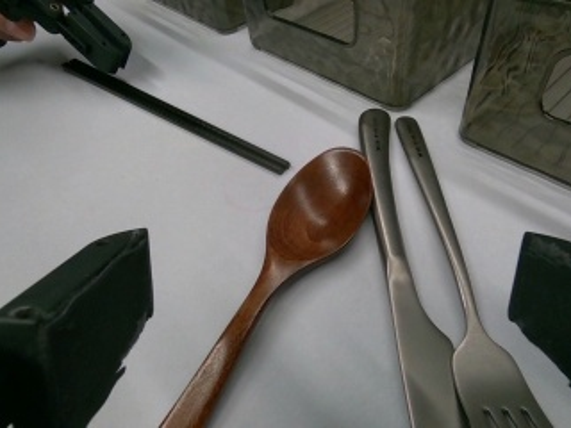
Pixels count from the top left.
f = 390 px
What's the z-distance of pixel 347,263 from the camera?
16.6 centimeters
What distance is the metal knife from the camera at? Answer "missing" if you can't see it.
16.9 centimeters
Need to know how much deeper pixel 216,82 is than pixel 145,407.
14.1 centimeters
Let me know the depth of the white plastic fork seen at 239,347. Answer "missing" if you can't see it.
missing
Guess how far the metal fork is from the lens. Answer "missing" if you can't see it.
17.0 centimeters
